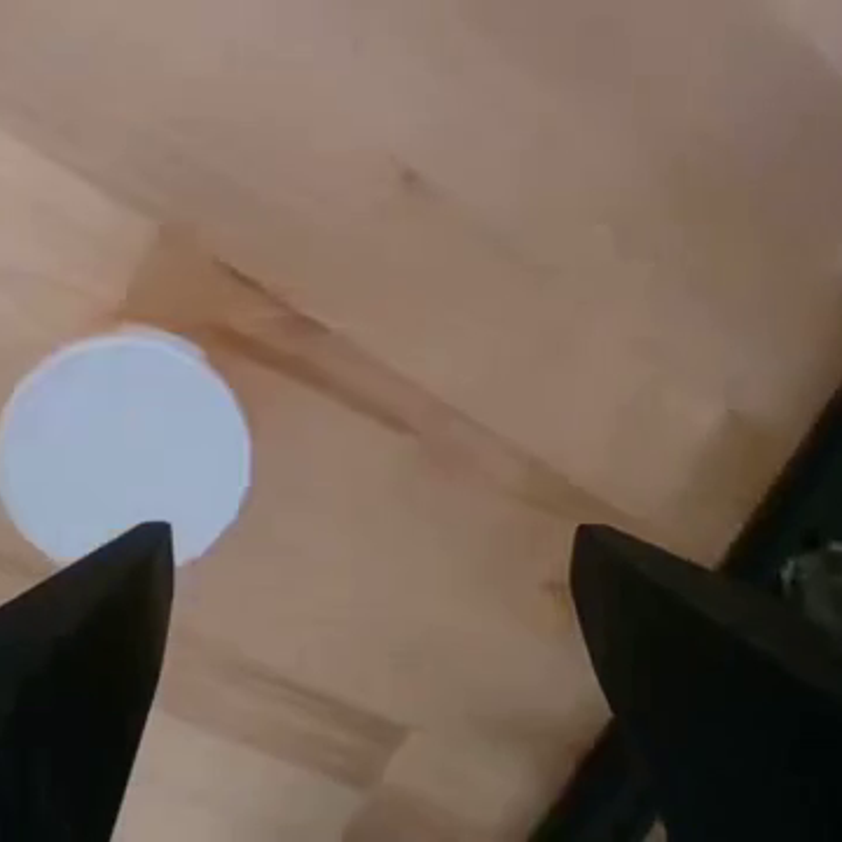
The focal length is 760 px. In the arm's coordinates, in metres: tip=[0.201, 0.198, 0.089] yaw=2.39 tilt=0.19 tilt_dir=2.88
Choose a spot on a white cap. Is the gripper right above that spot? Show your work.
White cap: pixel (122, 440)
Going straight down, the gripper lands at: (286, 393)
Offset right in the image: about -0.039 m
Offset up in the image: about 0.008 m (measured parallel to the ground, though from here the point appears below the landing spot)
Image right, in the arm's axes = (cos(yaw), sin(yaw)) = (cos(2.39), sin(2.39)) = (-0.731, 0.683)
Image up, in the arm's axes = (-sin(yaw), cos(yaw)) = (-0.683, -0.731)
Move = offset right * image right + offset up * image up = -0.039 * (-0.731, 0.683) + 0.008 * (-0.683, -0.731) = (0.023, -0.032) m
New position = tip + move = (0.201, 0.198) + (0.023, -0.032) = (0.224, 0.166) m
Length of the move = sqrt(0.023^2 + (-0.032)^2) = 0.039 m
Lined up (within 0.02 m)? 0.039 >= 0.02, so no
